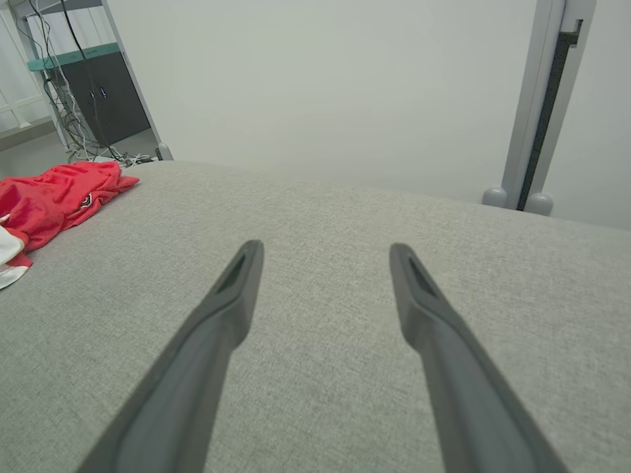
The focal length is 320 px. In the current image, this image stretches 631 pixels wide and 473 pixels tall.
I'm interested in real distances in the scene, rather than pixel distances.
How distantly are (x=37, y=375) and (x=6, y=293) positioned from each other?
0.133 meters

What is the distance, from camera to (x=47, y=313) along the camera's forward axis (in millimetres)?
264

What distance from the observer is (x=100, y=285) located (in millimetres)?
281

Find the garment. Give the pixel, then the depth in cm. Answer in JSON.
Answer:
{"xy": [23, 224], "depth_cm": 35.3}

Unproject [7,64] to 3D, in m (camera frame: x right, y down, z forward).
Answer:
(-2.336, -1.303, 2.381)

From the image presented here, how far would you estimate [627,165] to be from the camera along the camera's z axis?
1.429 ft

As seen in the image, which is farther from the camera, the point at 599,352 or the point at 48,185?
the point at 48,185

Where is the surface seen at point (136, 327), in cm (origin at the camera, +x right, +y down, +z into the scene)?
(-12.9, 6.6, 23.5)

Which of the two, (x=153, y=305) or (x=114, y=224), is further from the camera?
(x=114, y=224)

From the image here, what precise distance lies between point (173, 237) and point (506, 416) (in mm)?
327

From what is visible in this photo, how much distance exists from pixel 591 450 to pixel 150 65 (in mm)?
1098

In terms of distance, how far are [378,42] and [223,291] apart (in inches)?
23.02

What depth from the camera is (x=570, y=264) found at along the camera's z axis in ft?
0.765

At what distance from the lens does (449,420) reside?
0.062 meters

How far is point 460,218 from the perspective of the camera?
0.304m

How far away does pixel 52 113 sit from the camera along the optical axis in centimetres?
187.1

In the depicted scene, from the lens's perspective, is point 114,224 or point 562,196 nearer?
point 114,224

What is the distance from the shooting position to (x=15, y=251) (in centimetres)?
32.1
